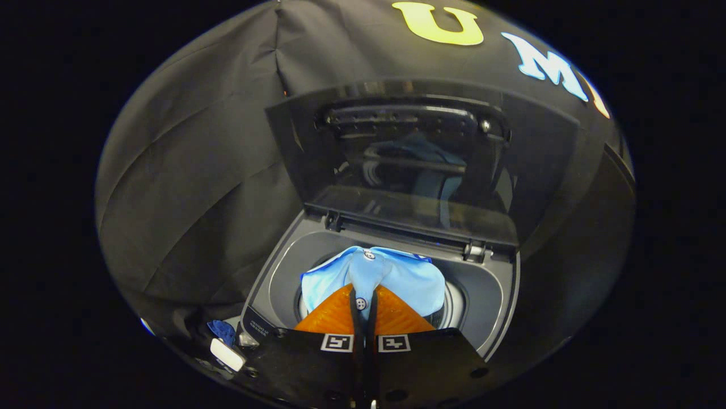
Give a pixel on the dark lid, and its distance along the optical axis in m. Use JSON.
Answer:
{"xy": [408, 165], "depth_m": 0.208}

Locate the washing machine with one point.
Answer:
(499, 295)

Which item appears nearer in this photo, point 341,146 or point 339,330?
point 339,330

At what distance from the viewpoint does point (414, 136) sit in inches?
6.92

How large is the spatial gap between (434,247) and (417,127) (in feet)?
0.638

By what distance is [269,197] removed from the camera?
0.676 metres

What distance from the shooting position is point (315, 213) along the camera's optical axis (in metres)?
0.362

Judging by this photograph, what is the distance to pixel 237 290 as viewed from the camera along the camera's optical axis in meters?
0.714

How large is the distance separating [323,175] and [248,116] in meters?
0.500

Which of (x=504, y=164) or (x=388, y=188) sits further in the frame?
(x=388, y=188)

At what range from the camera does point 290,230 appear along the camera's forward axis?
0.351 m

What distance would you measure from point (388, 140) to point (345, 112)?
61 mm

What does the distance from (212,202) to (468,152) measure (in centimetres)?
75.1

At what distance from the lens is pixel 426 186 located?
22.3 cm

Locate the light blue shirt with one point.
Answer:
(397, 278)

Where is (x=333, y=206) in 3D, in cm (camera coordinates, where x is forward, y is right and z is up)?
(32.4, -6.3, 1.1)

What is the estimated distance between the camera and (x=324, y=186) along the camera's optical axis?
0.294 metres

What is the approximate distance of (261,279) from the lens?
0.894 ft

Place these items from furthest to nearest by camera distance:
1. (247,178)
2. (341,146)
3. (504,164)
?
1. (247,178)
2. (341,146)
3. (504,164)

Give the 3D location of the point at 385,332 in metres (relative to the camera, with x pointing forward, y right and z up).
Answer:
(0.075, 0.008, -0.070)
